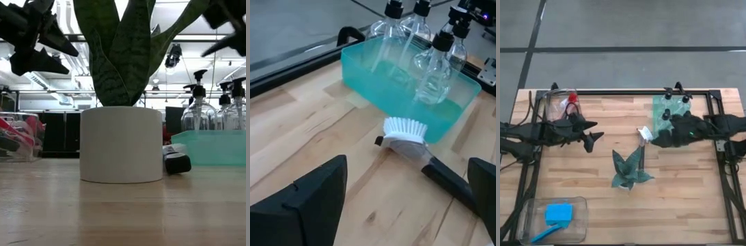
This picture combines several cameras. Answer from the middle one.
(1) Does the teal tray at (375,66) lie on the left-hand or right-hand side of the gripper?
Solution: Pretty sure it's left.
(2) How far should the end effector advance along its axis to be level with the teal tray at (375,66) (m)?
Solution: Close to 0.36 meters.
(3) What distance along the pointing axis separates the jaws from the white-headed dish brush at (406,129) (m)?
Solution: Approximately 0.26 meters.
